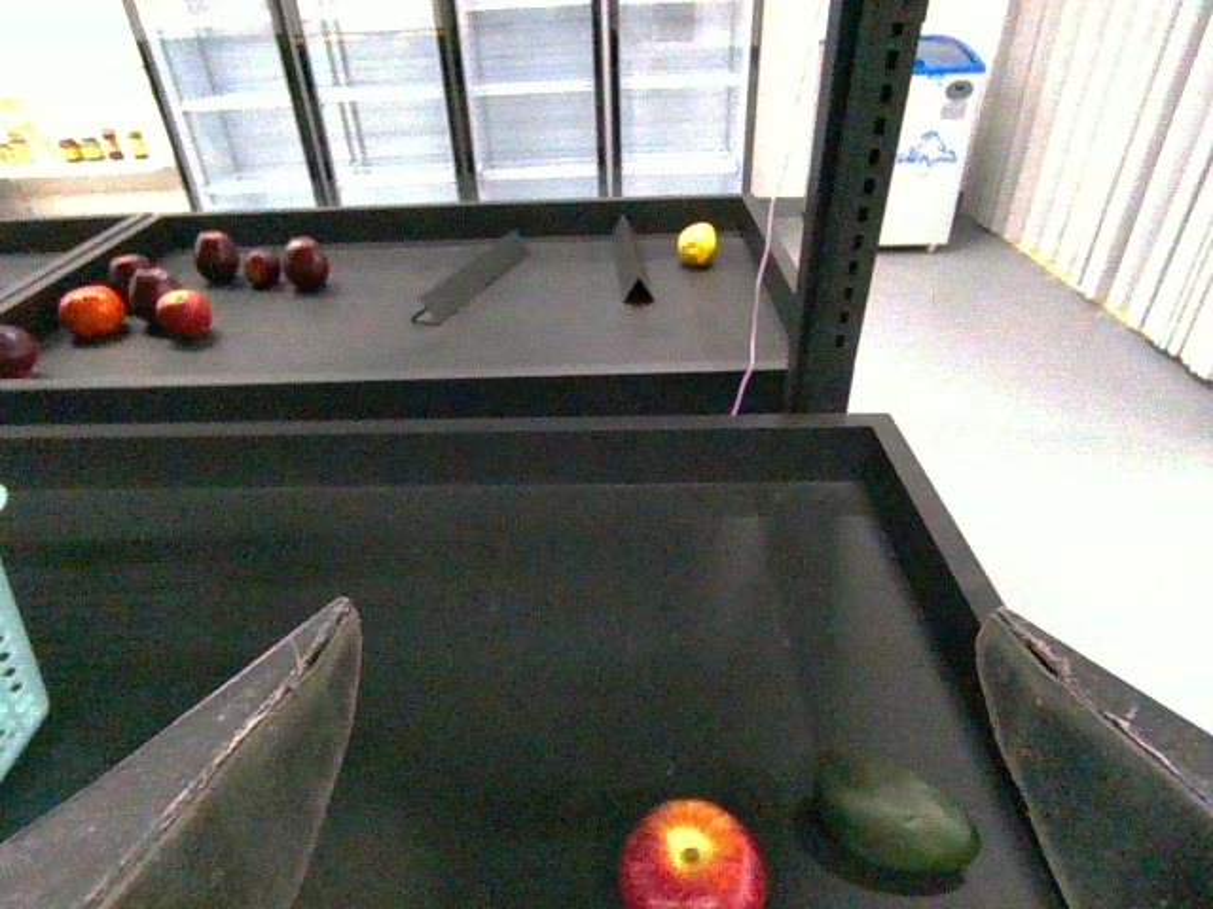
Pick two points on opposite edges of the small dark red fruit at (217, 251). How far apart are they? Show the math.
Actual size ≈ 9.0 cm
Opposite edges: (217, 231), (217, 283)
Size in the image = 283 - 231 = 52 px
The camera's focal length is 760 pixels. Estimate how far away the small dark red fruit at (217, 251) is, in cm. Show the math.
Distance = focal length · actual size / size in the image = 760 · 9.0 / 52 = 131.5 cm
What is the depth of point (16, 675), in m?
0.472
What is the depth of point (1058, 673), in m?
0.084
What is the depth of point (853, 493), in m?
0.792
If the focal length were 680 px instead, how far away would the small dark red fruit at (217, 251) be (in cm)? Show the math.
Distance = focal length · actual size / size in the image = 680 · 9.0 / 52 = 117.7 cm
